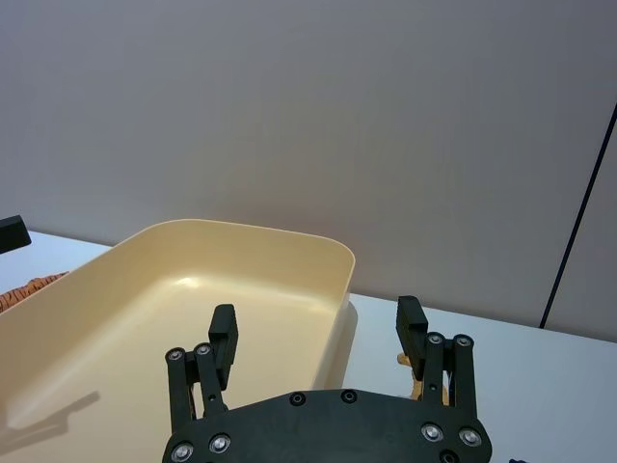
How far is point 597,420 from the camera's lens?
316 mm

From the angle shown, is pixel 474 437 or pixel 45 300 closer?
pixel 474 437

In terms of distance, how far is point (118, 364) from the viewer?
13.83 inches

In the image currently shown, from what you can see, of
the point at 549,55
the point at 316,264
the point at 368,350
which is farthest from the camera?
the point at 316,264

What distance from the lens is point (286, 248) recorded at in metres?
0.434

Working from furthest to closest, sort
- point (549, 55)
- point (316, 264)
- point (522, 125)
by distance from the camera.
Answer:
1. point (316, 264)
2. point (522, 125)
3. point (549, 55)

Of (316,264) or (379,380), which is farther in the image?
(316,264)

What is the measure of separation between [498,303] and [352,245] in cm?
17.4

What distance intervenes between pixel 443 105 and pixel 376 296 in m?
0.230

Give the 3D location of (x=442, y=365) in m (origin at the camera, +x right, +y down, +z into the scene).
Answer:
(0.051, 0.050, 0.143)

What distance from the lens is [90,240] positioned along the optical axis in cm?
56.6

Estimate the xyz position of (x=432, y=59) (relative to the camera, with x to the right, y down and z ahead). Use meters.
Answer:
(0.110, -0.152, 0.332)

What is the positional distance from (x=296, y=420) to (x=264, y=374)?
253 millimetres

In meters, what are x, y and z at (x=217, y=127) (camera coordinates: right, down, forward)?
(-0.101, -0.117, 0.427)

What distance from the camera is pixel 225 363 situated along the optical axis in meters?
0.152

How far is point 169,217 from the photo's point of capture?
1.664ft

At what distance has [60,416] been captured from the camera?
0.986ft

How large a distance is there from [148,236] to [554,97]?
0.423 m

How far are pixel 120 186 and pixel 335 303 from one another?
12.91 inches

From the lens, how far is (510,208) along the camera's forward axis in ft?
1.224

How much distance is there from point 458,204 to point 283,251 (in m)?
0.194

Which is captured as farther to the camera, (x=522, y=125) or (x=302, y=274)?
(x=302, y=274)

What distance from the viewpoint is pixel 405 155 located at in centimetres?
37.9
